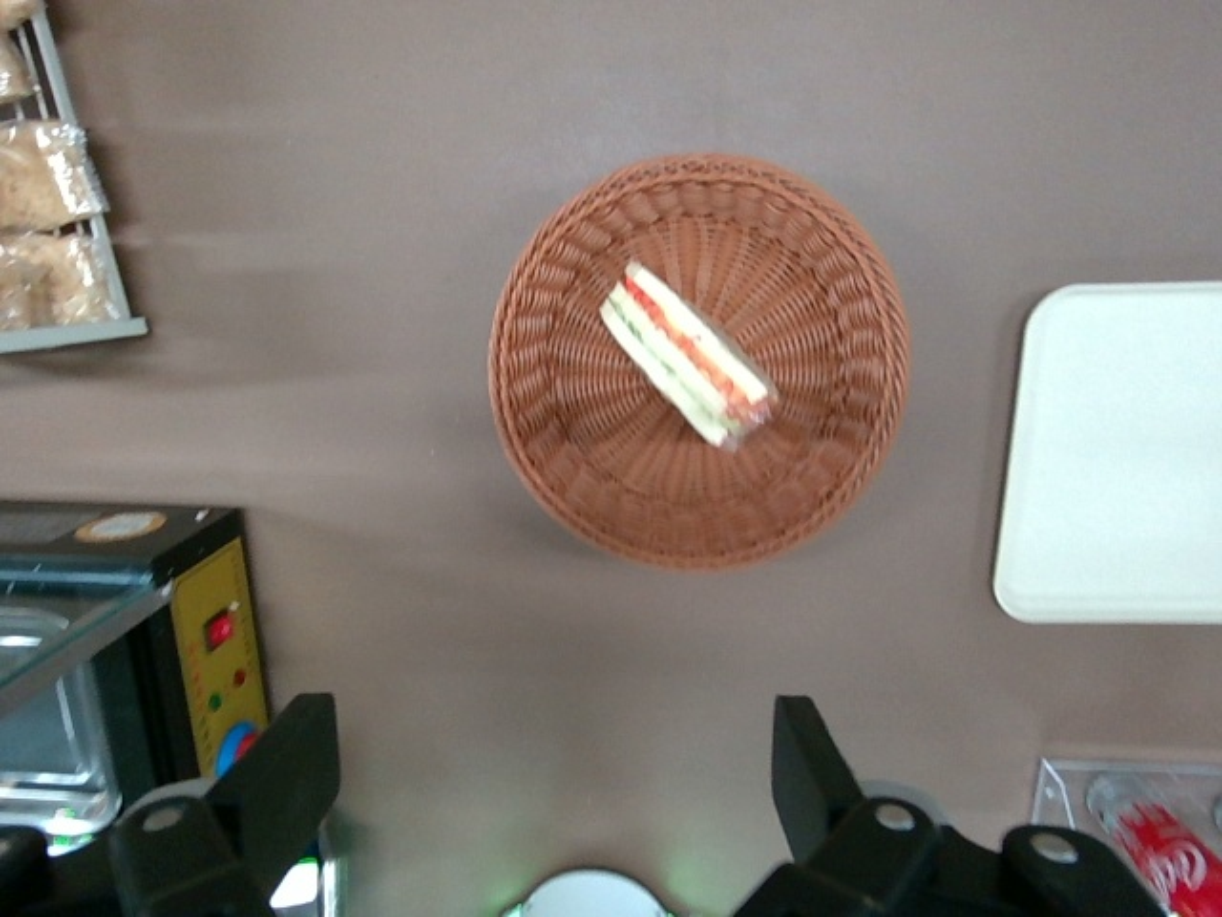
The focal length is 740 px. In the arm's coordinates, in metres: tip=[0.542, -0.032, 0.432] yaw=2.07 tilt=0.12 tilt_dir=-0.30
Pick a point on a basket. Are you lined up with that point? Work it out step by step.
Basket: pixel (753, 243)
Spot straight below the gripper: (642, 401)
Offset right in the image ≈ 0.080 m
Offset up in the image ≈ 0.116 m
Image right, in the arm's axes = (cos(yaw), sin(yaw)) = (cos(2.07), sin(2.07)) = (-0.479, 0.878)
Image up, in the arm's axes = (-sin(yaw), cos(yaw)) = (-0.878, -0.479)
Move = offset right × image right + offset up × image up = 0.080 × (-0.479, 0.878) + 0.116 × (-0.878, -0.479) = (-0.140, 0.015) m
Target = tip + move = (0.542, -0.032) + (-0.140, 0.015) = (0.402, -0.017) m
Distance to move = √((-0.140)² + 0.015²) = 0.141 m
Lined up (within 0.02 m)? 0.141 ≥ 0.02, so no
